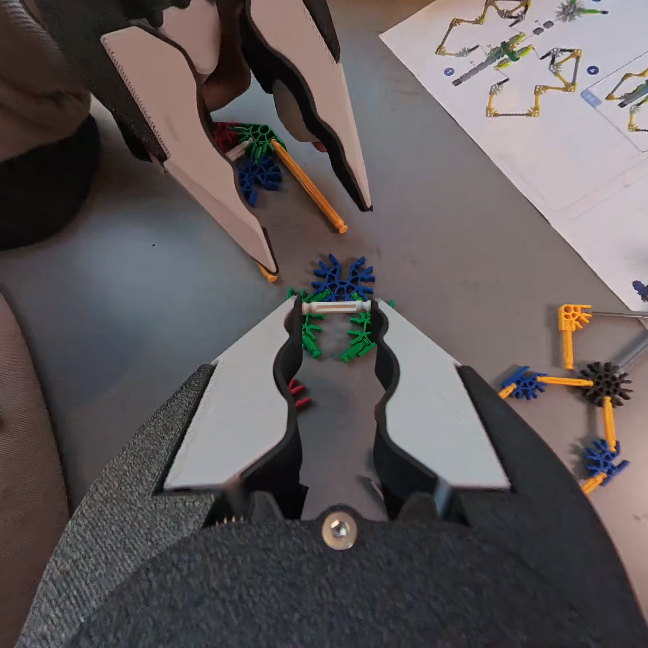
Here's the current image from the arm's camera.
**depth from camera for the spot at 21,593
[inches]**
5.7 inches

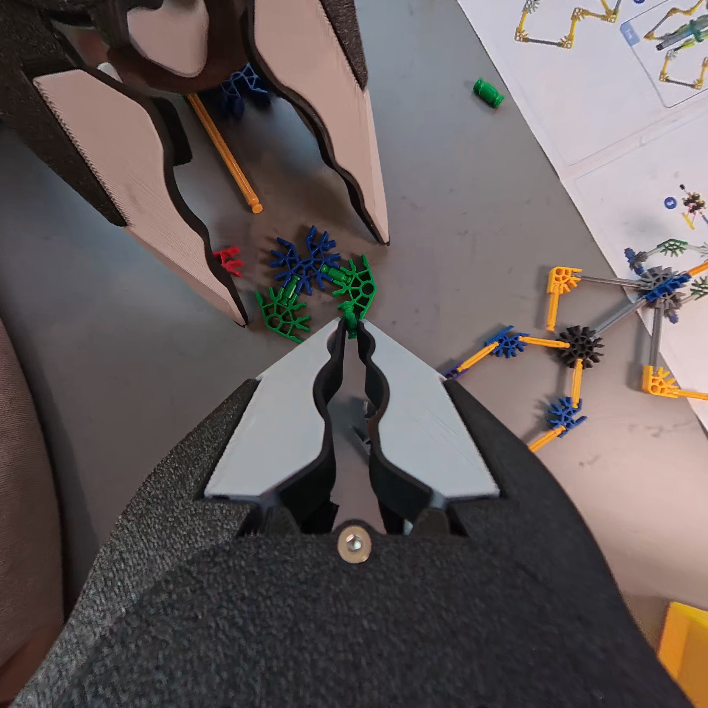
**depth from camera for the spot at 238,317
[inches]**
6.0 inches

